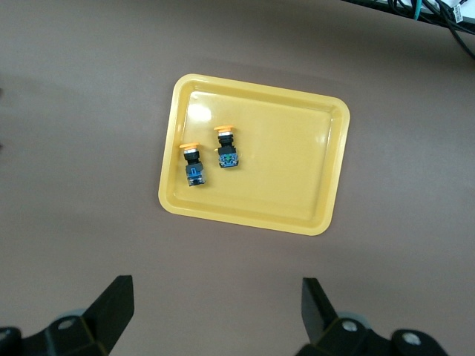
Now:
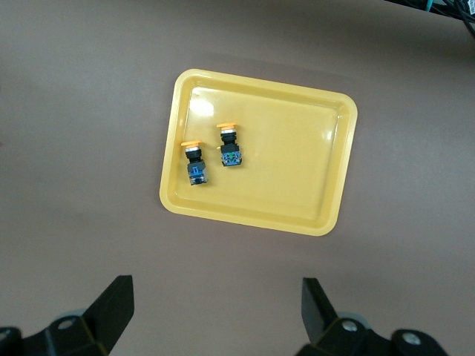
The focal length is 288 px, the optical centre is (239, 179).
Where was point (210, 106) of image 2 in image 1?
[208, 110]
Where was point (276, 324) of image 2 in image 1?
[273, 323]
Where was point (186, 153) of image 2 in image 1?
[184, 155]
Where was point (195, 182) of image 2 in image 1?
[193, 183]
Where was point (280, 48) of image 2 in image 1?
[275, 54]
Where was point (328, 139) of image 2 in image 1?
[322, 142]
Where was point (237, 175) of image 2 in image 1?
[234, 176]
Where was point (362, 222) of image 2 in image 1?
[356, 222]
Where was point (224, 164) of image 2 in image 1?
[221, 165]
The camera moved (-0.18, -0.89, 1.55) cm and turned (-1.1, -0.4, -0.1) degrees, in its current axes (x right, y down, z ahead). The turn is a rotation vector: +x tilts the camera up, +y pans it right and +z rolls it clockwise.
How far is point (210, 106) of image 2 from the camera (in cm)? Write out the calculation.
Match in image 1: (208, 110)
Lens distortion: small
Without the rotation = (208, 110) rotated by (1.1, 0.4, 0.1) degrees = (210, 104)
Parallax in y = 104 - 106 = -2 px, too small to triangulate
Depth ~ 54.4 cm
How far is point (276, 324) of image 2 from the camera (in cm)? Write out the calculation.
Match in image 1: (273, 323)
Lens distortion: small
Without the rotation = (273, 323) rotated by (1.1, 0.4, 0.1) degrees = (274, 316)
Parallax in y = 316 - 324 = -8 px, too small to triangulate
Depth ~ 57.8 cm
